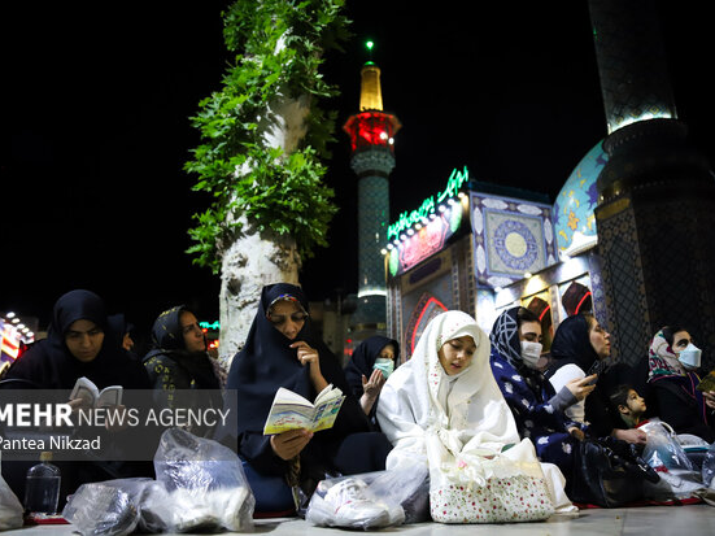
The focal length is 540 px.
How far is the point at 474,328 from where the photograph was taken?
106 inches

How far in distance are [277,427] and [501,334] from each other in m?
1.72

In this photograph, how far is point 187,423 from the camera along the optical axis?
10.1ft

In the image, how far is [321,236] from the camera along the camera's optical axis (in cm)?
343

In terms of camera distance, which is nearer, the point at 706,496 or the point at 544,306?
the point at 706,496

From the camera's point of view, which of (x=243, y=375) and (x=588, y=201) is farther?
(x=588, y=201)

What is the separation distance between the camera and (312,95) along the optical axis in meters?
3.56

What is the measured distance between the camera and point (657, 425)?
11.2 ft

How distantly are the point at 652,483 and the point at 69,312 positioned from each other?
123 inches

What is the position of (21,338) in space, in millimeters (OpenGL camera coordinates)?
(-13104, -2730, -20778)

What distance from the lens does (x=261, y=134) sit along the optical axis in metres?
3.40

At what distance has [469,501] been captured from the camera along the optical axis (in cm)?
213

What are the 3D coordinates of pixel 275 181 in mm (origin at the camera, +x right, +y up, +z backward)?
(-498, 529, -3256)

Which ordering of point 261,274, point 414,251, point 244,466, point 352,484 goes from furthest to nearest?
1. point 414,251
2. point 261,274
3. point 244,466
4. point 352,484

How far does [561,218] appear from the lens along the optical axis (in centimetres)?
1262

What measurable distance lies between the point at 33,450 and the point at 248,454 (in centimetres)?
99

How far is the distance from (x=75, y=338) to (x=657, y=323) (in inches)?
222

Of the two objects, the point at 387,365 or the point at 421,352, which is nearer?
the point at 421,352

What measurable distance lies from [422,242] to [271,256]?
12384mm

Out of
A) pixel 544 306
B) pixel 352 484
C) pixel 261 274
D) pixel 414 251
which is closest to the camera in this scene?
pixel 352 484

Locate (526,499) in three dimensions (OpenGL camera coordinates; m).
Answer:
(0.68, -0.93, -2.17)

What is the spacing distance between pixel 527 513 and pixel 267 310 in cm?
148

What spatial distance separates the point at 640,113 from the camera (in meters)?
6.39
